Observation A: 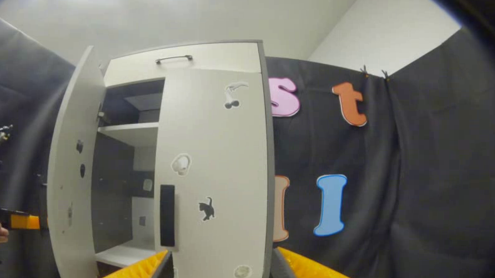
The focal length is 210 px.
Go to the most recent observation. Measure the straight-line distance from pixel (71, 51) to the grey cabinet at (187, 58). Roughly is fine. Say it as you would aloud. two thousand six hundred twenty-eight millimetres
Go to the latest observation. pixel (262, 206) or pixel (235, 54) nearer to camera pixel (262, 206)
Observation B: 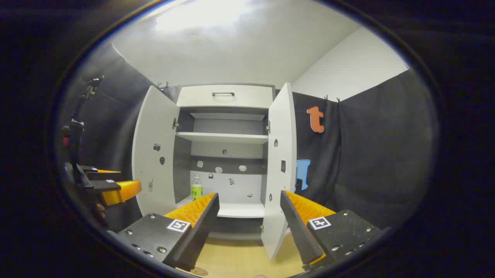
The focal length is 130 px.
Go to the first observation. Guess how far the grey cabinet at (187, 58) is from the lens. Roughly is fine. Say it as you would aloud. five hundred sixty-two millimetres
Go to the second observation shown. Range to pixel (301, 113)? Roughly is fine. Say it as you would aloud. one thousand ten millimetres
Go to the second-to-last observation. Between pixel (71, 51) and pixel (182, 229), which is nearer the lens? pixel (182, 229)
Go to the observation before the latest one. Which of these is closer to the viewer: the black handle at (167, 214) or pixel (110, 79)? the black handle at (167, 214)
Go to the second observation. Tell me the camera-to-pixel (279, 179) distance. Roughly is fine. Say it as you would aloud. three hundred eighty-seven millimetres
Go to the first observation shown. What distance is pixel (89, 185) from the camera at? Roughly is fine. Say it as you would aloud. four hundred thirteen millimetres
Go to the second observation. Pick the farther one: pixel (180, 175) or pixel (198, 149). pixel (198, 149)
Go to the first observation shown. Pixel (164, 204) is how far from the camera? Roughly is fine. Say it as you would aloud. three hundred eighty-six millimetres
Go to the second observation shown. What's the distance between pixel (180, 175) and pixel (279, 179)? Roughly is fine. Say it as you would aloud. five hundred forty-seven millimetres
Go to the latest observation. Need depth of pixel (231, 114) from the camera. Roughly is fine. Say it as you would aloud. seven hundred thirty-six millimetres
